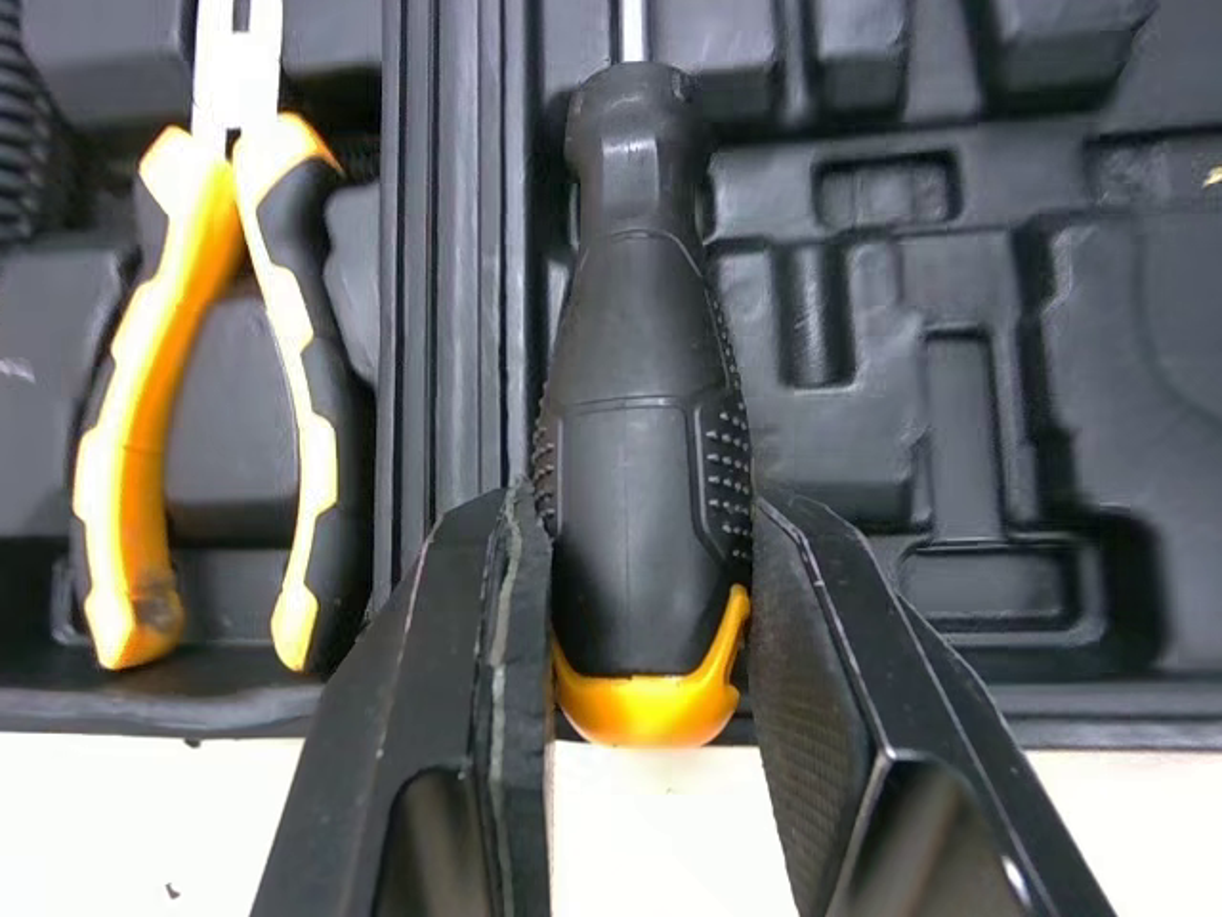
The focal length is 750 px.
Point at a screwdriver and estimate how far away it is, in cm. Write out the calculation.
Location: (640, 287)
Edge pixels: (542, 404), (740, 387)
Size in the image = sqrt((740 - 542)^2 + (404 - 387)^2) = 199 px
Actual size: about 2.5 cm
Distance from the camera = focal length * actual size / size in the image = 750 * 2.5 / 199 = 9.4 cm
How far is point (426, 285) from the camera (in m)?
0.12
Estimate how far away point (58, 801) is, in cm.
17.5
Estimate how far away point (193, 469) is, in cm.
13.2
